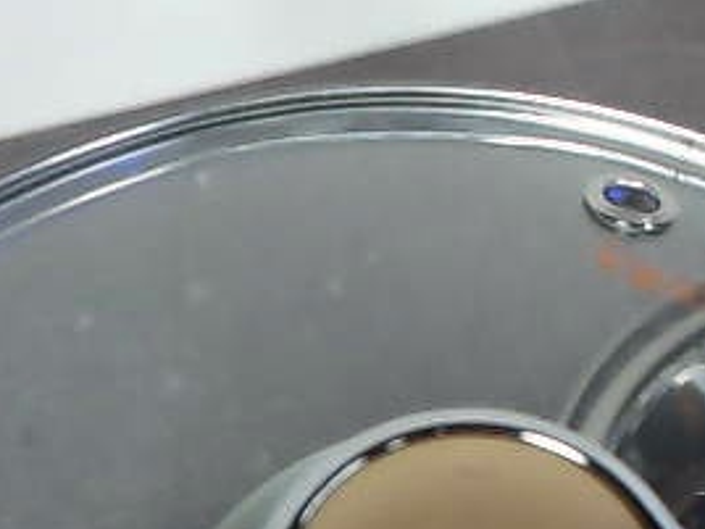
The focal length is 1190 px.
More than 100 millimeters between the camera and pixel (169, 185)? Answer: Yes
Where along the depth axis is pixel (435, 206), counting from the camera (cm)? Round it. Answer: It's roughly 19 centimeters from the lens.
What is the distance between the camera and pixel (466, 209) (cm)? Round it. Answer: 19 centimeters, roughly.
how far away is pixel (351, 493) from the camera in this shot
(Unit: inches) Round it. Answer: I'd estimate 4 inches.
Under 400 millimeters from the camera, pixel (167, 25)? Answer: No
